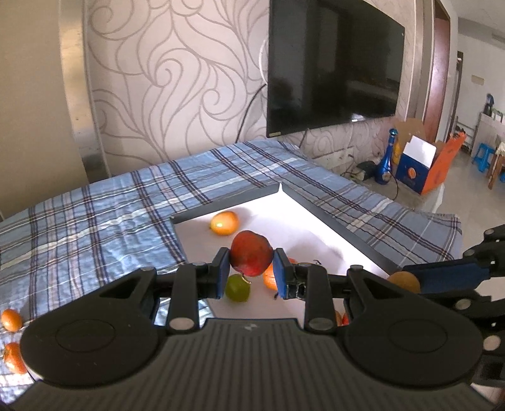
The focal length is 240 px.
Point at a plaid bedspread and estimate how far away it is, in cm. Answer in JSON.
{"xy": [90, 236], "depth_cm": 30.4}
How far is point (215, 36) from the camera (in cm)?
51.6
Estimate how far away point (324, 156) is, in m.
1.01
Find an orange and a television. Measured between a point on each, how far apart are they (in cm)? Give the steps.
Orange: pixel (225, 223), depth: about 30.1 cm
Television: pixel (335, 54), depth: about 66.6 cm
Gap across the image: about 61.5 cm
Depth gap = 66.6 - 30.1 = 36.5 cm
Total distance = sqrt(gap across the image^2 + depth gap^2) = sqrt(61.5^2 + 36.5^2) = 71.5 cm
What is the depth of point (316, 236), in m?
0.30
